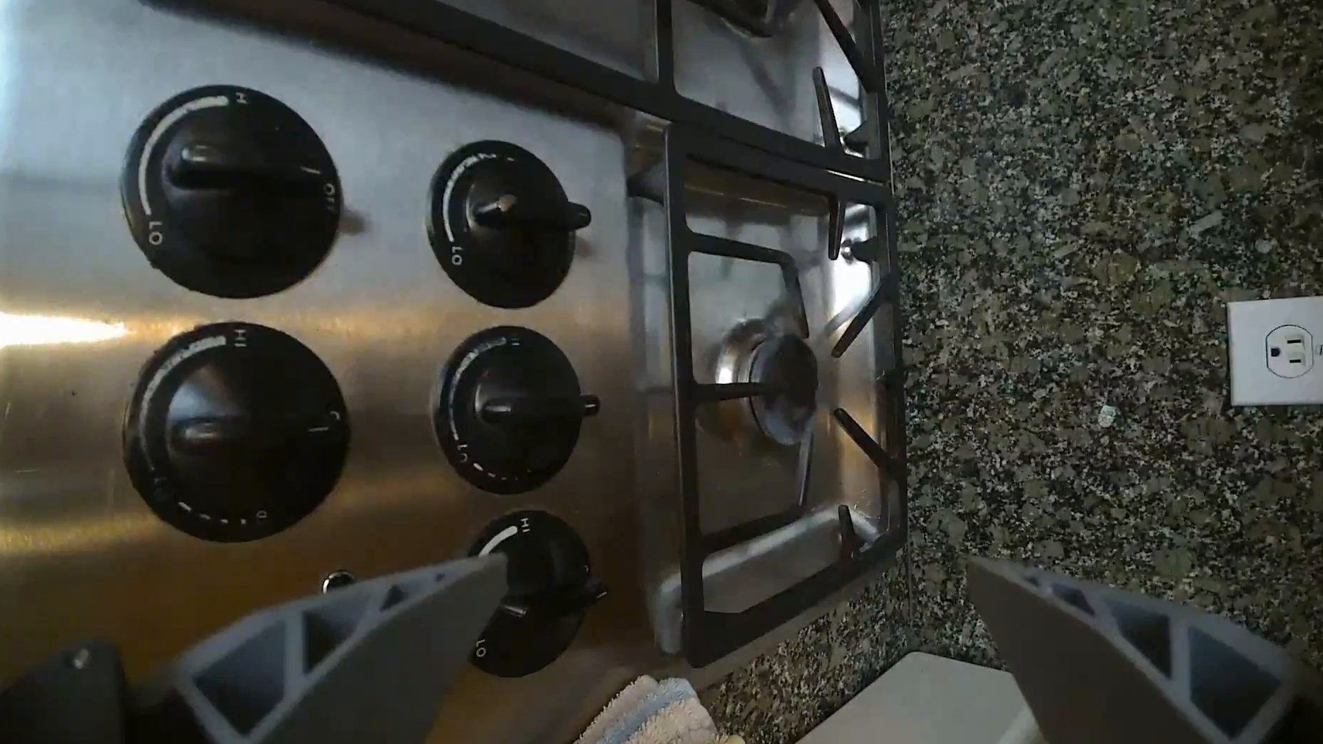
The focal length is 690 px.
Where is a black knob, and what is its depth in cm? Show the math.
Location: (235, 187)
Edges: (124, 164), (339, 222)
Size in the image = sqrt((339 - 124)**2 + (222 - 164)**2) = 223 px
True size ~ 6.8 cm
Depth = focal length * true size / size in the image = 690 * 6.8 / 223 = 21.0 cm
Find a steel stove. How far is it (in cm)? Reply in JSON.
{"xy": [60, 275], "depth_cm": 16.2}
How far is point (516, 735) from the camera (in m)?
0.278
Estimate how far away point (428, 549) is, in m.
0.250
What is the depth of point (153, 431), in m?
0.180
